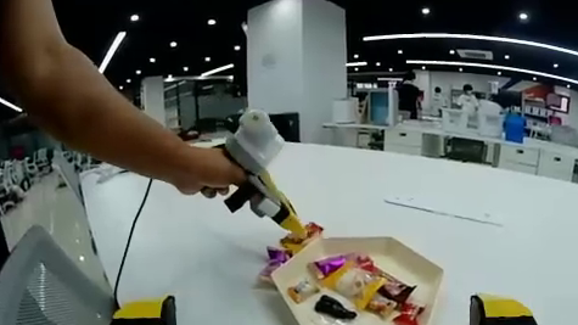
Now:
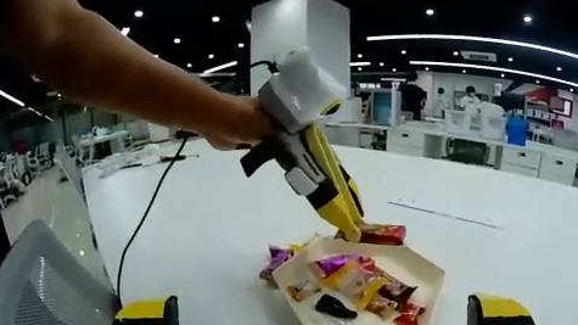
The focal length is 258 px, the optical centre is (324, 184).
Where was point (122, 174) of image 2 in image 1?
[120, 179]
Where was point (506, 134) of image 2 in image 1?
[504, 131]
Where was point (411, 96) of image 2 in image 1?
[408, 96]
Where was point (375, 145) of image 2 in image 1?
[372, 145]
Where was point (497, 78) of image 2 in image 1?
[493, 76]
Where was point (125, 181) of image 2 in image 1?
[123, 187]
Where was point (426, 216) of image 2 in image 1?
[424, 214]
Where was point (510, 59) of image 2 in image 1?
[506, 56]
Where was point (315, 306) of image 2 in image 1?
[314, 307]
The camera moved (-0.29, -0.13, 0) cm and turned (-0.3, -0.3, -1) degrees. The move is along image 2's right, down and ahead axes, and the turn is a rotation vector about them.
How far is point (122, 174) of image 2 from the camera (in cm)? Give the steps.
In image 1: (120, 179)
Lens distortion: too large to triangulate
Depth by eye ≈ 88.9 cm
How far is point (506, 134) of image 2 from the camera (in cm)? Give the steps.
In image 1: (504, 131)
Lens distortion: too large to triangulate
Depth by eye ≈ 202.1 cm
